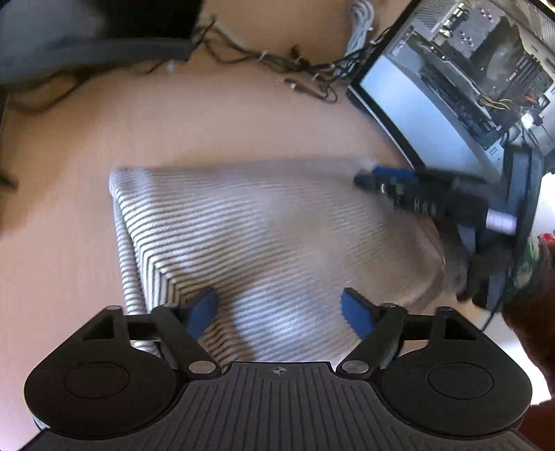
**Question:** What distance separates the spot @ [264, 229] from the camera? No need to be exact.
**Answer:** ~17 centimetres.

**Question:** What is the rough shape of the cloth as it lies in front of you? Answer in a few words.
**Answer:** Roughly rectangular, with curved edges

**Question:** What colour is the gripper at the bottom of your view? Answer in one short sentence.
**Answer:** The gripper is black.

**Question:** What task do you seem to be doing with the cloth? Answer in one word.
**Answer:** Folding

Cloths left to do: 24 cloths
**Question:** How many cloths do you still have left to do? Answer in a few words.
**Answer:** 24 cloths

